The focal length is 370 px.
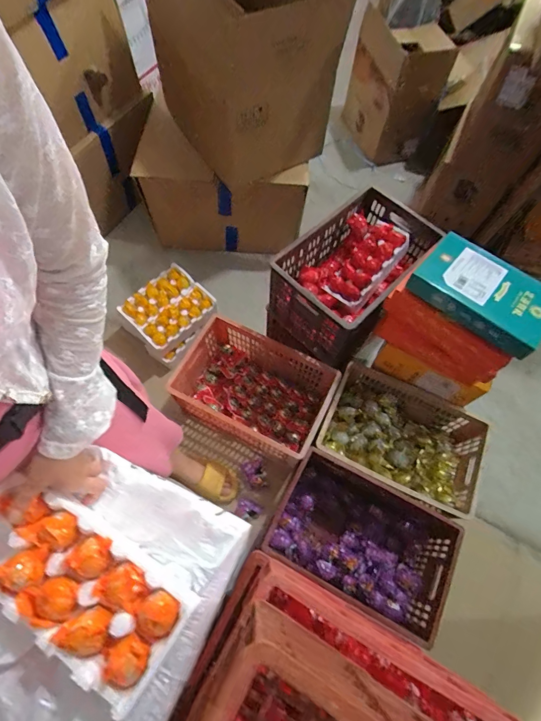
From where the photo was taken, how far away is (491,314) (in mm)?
805

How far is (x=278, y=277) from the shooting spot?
108.9cm

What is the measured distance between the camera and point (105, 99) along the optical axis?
1.30m

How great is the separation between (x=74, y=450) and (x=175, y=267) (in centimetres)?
112.3

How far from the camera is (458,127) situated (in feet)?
4.59

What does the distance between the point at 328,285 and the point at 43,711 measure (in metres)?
1.10

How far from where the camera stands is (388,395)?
4.003ft

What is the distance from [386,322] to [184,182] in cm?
106.0

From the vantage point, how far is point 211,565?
19.93 inches

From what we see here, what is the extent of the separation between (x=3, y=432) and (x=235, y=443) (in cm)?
97.4

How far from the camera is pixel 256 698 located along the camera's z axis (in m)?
0.46

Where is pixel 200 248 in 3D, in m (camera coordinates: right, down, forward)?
(-0.317, -0.511, 1.685)

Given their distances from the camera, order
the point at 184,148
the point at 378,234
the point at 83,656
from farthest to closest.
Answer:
the point at 184,148 → the point at 378,234 → the point at 83,656

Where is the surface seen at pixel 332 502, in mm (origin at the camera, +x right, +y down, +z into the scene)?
(195, 449, 1174)

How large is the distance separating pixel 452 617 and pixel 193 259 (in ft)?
5.41

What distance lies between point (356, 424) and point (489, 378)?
1.392 ft

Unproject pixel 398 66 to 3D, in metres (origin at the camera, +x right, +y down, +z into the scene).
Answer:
(0.549, -1.264, 1.589)

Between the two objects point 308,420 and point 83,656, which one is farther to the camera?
point 308,420

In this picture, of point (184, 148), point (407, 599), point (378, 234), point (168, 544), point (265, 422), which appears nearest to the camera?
point (168, 544)

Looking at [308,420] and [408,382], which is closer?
[408,382]

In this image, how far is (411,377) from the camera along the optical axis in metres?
1.12

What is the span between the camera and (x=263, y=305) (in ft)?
5.33

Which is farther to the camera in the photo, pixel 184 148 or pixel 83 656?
pixel 184 148
